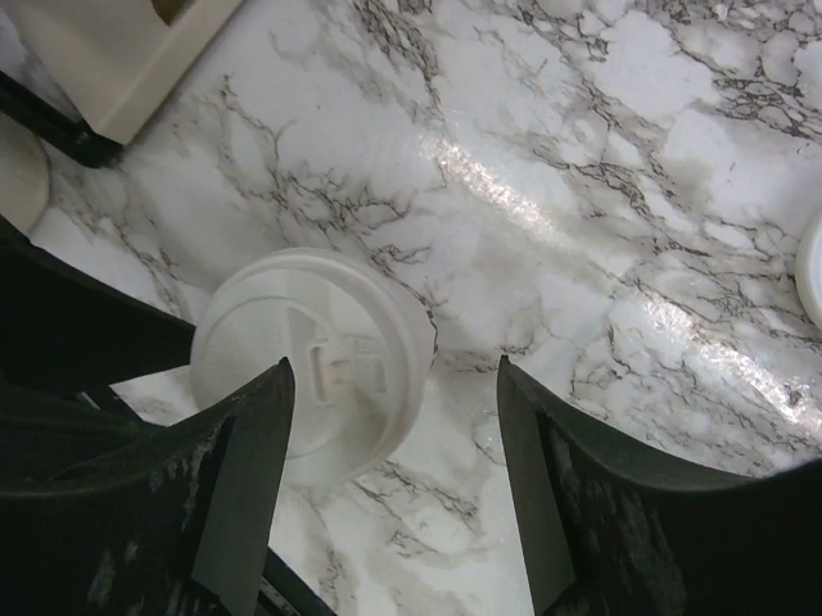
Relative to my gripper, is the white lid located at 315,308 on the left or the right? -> left
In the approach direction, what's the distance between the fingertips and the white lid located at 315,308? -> 3.3 cm
